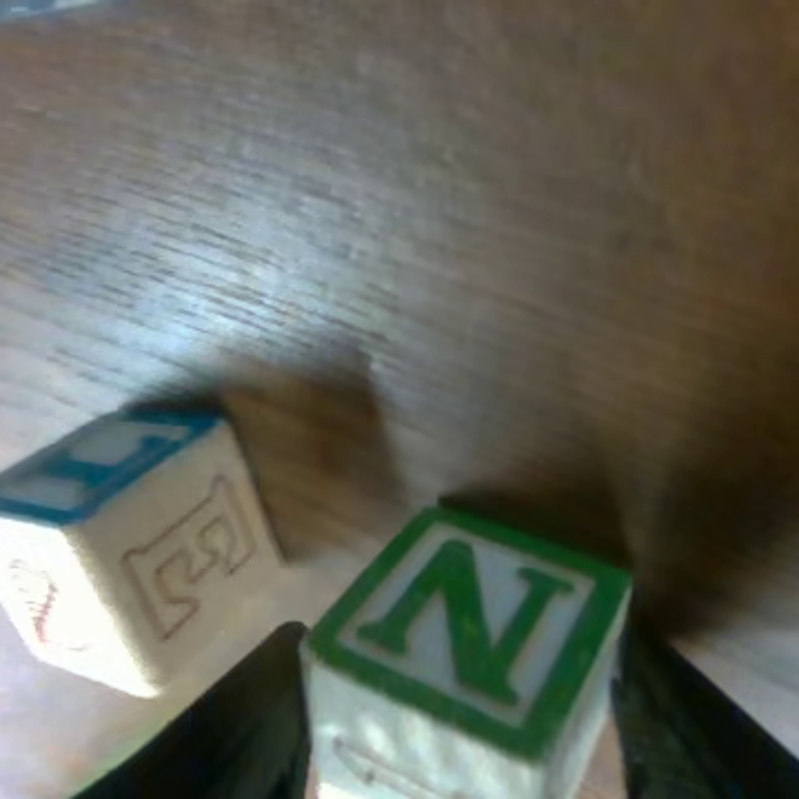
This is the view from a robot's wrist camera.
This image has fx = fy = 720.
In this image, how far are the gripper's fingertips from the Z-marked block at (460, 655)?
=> 1.3 cm.
